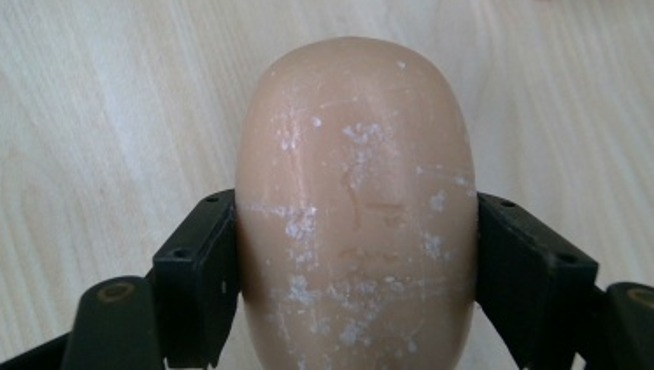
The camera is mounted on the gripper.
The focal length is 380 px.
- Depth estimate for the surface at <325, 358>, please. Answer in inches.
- 2.8 in
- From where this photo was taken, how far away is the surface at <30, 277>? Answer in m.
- 0.134 m
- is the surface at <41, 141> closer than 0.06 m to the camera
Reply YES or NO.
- NO
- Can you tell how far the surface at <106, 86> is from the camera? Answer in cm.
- 14.0 cm
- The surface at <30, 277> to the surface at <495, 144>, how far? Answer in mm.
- 183 mm
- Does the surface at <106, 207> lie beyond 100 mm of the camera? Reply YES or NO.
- YES
